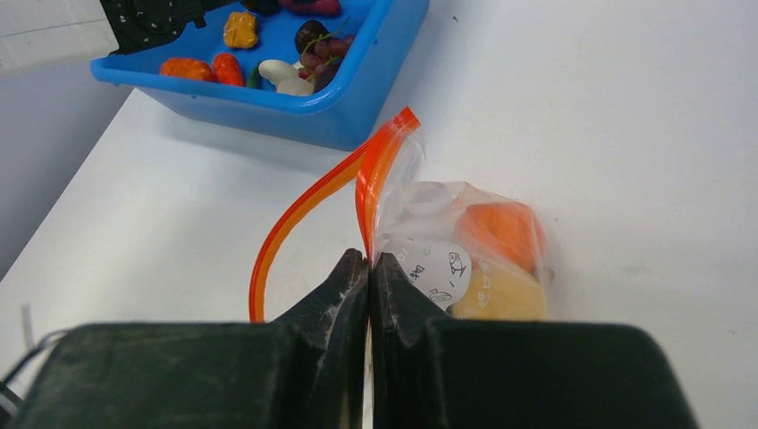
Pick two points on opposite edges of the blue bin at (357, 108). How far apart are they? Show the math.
Actual size: about 37.2 cm
Edges: (93, 75), (397, 75)
Size in pixels = 397 - 93 = 304 px
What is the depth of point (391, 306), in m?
0.092
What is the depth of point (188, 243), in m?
0.478
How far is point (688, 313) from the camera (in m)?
0.293
